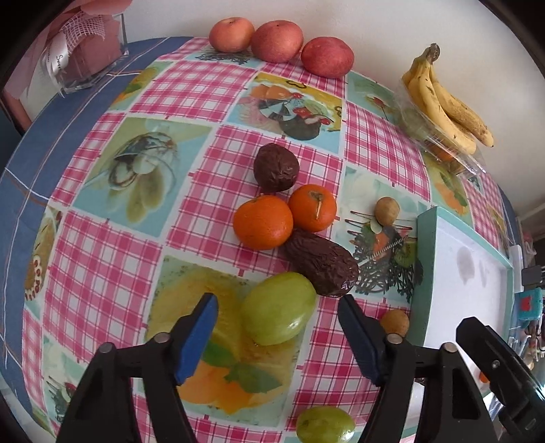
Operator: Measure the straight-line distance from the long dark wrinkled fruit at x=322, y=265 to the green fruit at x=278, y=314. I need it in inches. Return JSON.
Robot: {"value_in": 1.6}
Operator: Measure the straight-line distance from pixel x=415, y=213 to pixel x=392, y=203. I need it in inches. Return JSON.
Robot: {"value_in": 2.2}
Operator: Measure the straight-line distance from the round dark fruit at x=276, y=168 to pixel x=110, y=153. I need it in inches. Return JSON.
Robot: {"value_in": 6.7}
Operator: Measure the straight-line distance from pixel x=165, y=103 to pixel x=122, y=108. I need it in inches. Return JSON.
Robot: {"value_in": 2.4}
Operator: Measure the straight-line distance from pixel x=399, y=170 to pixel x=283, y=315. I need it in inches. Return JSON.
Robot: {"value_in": 7.9}
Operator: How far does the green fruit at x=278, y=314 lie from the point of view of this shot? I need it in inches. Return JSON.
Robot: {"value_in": 4.3}
